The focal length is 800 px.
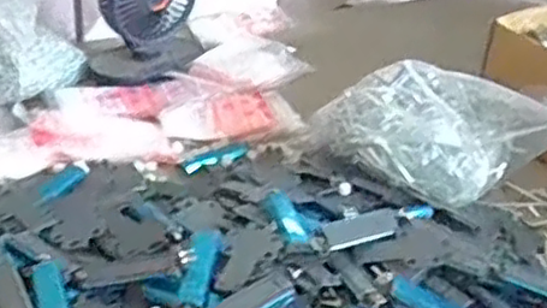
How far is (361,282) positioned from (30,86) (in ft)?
1.41

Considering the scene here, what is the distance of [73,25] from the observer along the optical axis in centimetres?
103.5

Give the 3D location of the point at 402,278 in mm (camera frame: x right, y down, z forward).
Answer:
(99, 96, 610)

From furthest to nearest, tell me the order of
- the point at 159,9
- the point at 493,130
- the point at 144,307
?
1. the point at 159,9
2. the point at 493,130
3. the point at 144,307

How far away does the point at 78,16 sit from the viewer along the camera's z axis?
1.03 meters

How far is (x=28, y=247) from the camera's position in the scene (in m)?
0.62

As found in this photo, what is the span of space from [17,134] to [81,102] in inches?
3.55

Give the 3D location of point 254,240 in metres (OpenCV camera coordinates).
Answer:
(-0.014, 0.065, 0.601)

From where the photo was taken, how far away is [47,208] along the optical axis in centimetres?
68.5

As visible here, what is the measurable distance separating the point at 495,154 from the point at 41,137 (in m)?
0.45

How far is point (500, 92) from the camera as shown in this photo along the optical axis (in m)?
0.76

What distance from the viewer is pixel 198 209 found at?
66.9cm

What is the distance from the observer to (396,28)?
130.7 centimetres

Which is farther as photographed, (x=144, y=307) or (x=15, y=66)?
(x=15, y=66)

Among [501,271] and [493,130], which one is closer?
[501,271]

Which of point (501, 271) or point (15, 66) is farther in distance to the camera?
point (15, 66)

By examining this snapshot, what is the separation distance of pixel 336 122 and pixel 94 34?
0.41m

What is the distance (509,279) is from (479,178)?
133 mm

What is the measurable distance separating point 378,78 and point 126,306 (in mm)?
365

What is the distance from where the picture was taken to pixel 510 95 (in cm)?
75.6

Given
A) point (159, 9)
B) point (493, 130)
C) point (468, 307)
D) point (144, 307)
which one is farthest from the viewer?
point (159, 9)

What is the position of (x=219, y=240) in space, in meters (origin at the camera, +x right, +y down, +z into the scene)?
(-0.040, 0.064, 0.596)

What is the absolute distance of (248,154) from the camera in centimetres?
81.4
